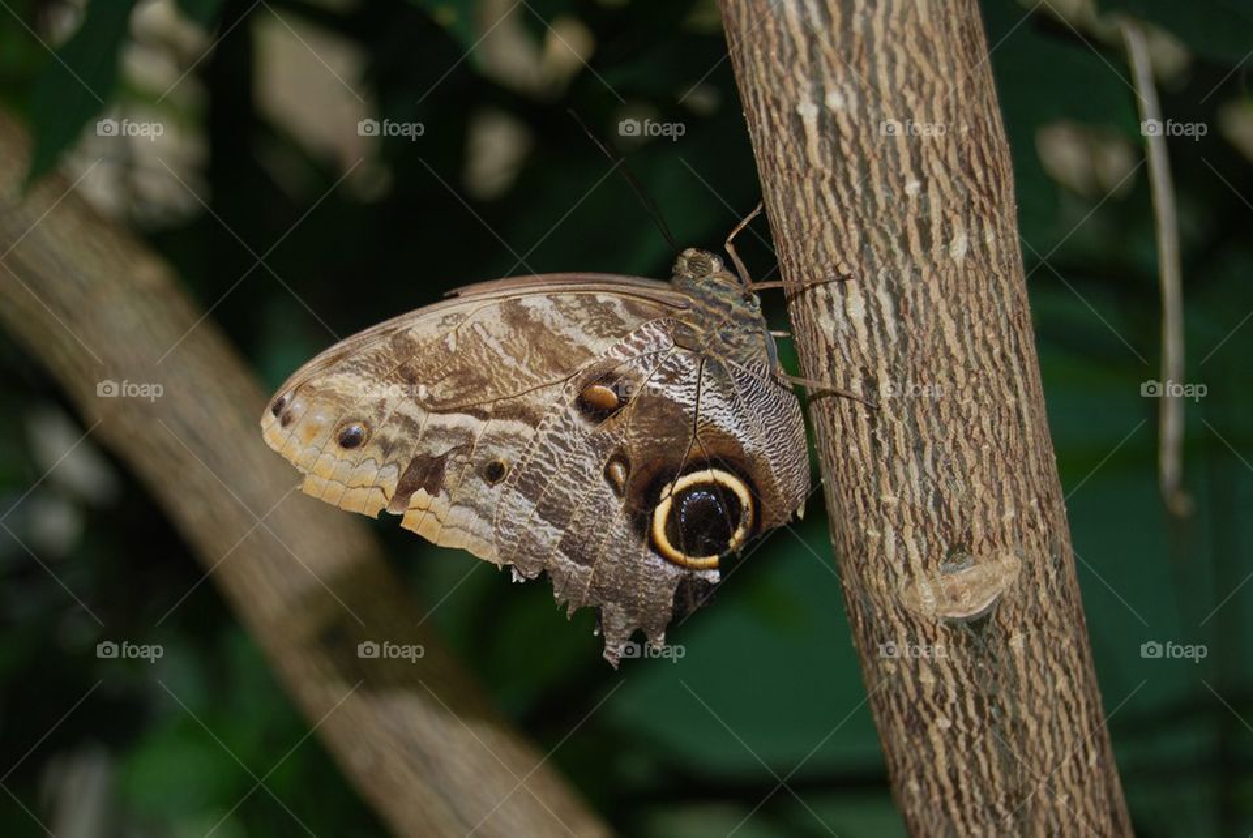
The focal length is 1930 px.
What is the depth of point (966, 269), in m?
0.266
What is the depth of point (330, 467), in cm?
29.9
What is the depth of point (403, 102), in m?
0.446
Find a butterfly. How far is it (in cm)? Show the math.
Position in the image: (567, 432)
Edge pixels: (265, 413), (805, 448)
Span in the image = sqrt((805 - 265)**2 + (448 - 413)**2) = 541 px
Actual span ~ 8.6 cm
Distance = focal length * actual span / span in the image = 1930 * 8.6 / 541 = 30.7 cm
